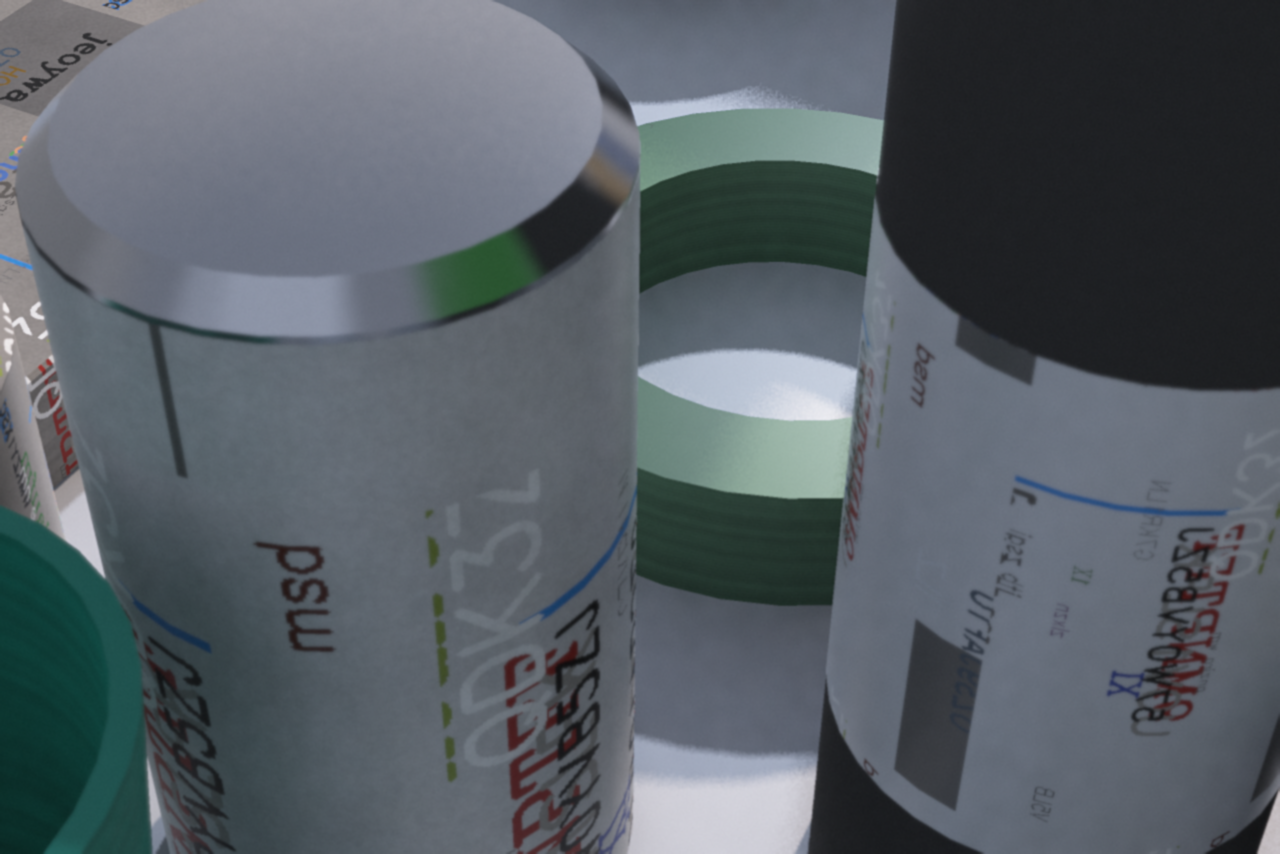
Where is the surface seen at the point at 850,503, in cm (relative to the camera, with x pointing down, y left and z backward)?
(0.9, -2.5, -23.6)

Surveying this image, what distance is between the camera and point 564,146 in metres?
0.207

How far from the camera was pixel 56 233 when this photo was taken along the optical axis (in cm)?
19.9

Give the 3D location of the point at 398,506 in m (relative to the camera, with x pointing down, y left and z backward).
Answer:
(0.008, 0.025, -0.205)

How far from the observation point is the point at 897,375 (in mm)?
212

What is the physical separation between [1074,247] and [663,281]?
0.212 metres

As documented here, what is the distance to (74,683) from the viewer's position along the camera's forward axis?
20.7 centimetres

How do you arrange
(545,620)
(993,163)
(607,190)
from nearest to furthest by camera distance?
(993,163), (607,190), (545,620)

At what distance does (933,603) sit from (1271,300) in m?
0.056

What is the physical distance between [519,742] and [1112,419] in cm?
8.4

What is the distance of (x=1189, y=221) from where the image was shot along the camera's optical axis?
0.178m

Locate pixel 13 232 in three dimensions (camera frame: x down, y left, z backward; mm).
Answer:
(-35, 113, -361)

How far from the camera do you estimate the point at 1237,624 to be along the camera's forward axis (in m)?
0.212

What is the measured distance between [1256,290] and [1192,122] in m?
0.018

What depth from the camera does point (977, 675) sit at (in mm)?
223

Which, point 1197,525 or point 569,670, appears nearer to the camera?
point 1197,525

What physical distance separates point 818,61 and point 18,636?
28.7 centimetres

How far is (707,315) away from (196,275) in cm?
20.2

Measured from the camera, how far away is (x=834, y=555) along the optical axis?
1.048 feet

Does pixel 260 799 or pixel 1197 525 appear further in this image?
pixel 260 799

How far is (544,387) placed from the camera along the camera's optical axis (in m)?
0.206

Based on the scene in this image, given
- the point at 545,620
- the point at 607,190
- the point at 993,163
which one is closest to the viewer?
the point at 993,163

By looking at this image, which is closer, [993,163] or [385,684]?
[993,163]
